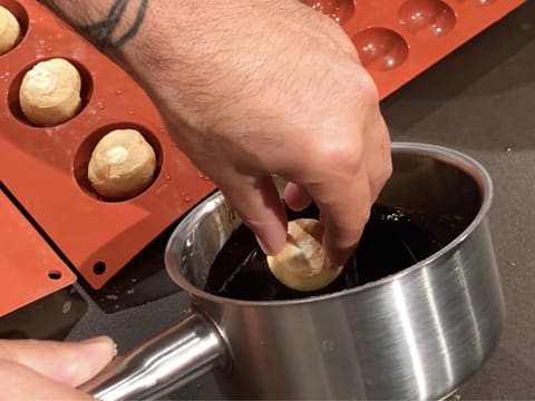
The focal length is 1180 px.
Can you tell how far the silicone mold cavity located at (93,143) is from the camera? 0.708 m.
The silicone mold cavity located at (93,143) — how wide is it in reality? 0.054 m.
